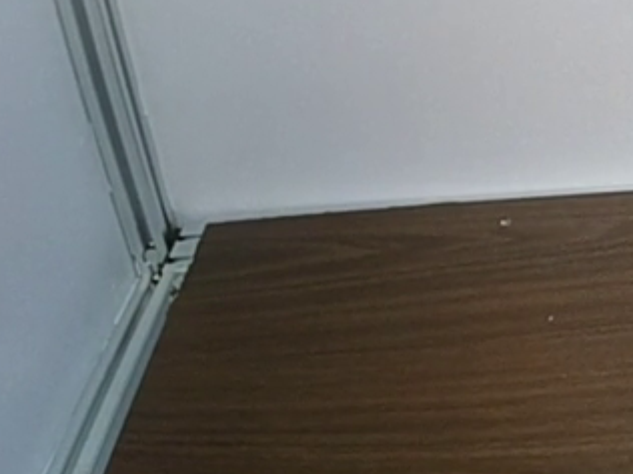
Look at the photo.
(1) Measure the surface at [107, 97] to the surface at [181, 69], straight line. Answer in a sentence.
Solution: Measured point to point, the surface at [107, 97] and the surface at [181, 69] are 5.5 centimetres apart.
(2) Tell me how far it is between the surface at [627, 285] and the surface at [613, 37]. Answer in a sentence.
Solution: Measured point to point, the surface at [627, 285] and the surface at [613, 37] are 17.6 centimetres apart.
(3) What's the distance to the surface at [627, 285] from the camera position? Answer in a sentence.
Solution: The z-distance from the camera to the surface at [627, 285] is 34.0 centimetres.
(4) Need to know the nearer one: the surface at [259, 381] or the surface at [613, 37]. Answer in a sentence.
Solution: Of the surface at [259, 381] and the surface at [613, 37], nearest the camera position is the surface at [259, 381].
